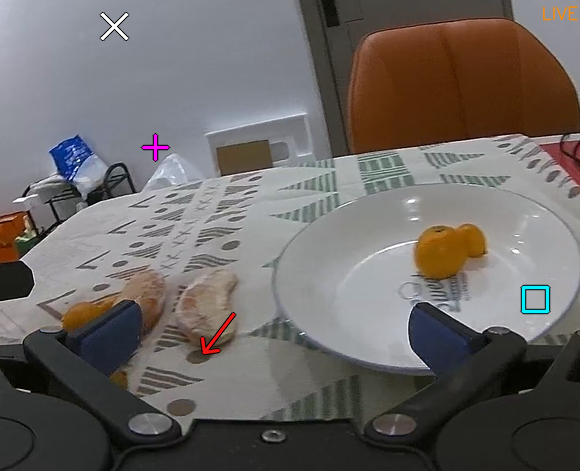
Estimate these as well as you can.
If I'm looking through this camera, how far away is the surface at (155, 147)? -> 1.87 metres
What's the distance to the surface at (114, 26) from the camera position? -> 1.61 metres
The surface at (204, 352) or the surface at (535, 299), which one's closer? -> the surface at (535, 299)
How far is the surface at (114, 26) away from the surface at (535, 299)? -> 1.95 metres
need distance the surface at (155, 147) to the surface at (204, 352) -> 1.77 metres
